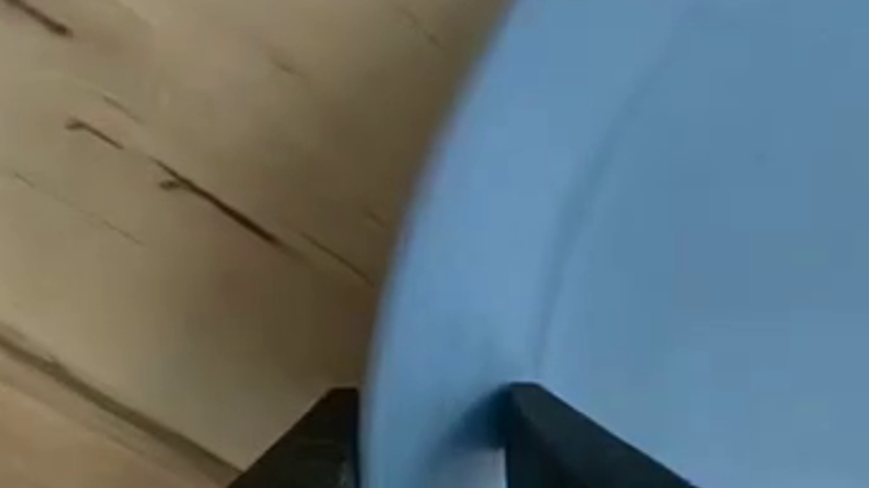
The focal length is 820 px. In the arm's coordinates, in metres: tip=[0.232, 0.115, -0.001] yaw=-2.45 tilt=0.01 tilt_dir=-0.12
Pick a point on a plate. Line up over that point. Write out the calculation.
Plate: at (781, 216)
Where the gripper would land: (443, 424)
Offset right in the image ~ 0.046 m
Offset up in the image ~ 0.026 m
Image right, in the arm's axes = (cos(yaw), sin(yaw)) = (cos(-2.45), sin(-2.45)) = (-0.770, -0.638)
Image up, in the arm's axes = (-sin(yaw), cos(yaw)) = (0.638, -0.770)
Move = offset right * image right + offset up * image up = 0.046 * (-0.770, -0.638) + 0.026 * (0.638, -0.770) = (-0.019, -0.049) m
New position = tip + move = (0.232, 0.115) + (-0.019, -0.049) = (0.213, 0.066) m
Distance to move = sqrt((-0.019)**2 + (-0.049)**2) = 0.053 m
Already lined up (within 0.02 m)? 0.053 >= 0.02, so no
